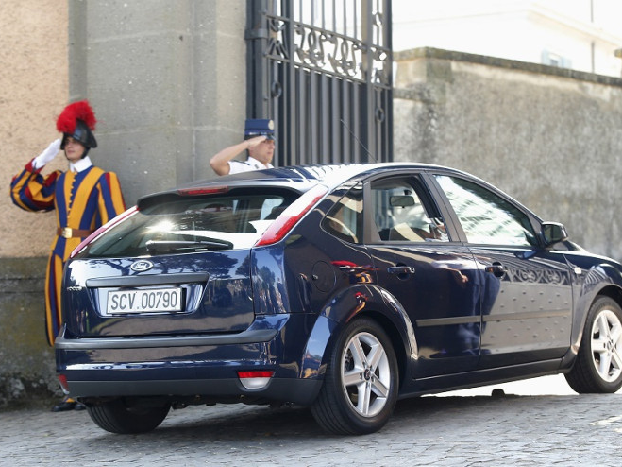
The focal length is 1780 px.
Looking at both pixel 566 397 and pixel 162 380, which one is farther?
pixel 566 397

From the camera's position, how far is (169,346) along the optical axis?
335 inches

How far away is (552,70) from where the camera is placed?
73.6ft

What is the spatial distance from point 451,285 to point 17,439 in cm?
269

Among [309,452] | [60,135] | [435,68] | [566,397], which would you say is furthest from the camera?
[435,68]

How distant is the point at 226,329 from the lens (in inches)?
332

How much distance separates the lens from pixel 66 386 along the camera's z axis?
9.03 m

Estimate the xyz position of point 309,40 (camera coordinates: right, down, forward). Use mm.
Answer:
(-15, -1542, 14188)

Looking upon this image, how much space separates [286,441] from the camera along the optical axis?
8910 mm

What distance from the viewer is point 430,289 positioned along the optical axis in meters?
9.54

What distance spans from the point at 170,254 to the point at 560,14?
35752 mm

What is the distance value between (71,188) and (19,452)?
328 centimetres

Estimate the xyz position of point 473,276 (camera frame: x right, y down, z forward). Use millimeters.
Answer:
(913, 242, 9995)

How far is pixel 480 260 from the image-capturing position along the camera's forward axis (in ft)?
33.4

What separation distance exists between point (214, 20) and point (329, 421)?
5206mm

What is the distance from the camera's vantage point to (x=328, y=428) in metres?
8.78

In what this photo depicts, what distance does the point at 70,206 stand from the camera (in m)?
12.2

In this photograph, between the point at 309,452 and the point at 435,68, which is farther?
the point at 435,68

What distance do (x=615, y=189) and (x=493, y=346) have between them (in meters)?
13.9

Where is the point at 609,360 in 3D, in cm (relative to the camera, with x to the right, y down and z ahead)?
(194, 83, 1158)

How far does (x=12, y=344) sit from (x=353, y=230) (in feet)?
14.3

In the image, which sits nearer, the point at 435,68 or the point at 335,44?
the point at 335,44

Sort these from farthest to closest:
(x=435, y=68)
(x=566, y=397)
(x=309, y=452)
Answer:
(x=435, y=68) > (x=566, y=397) > (x=309, y=452)
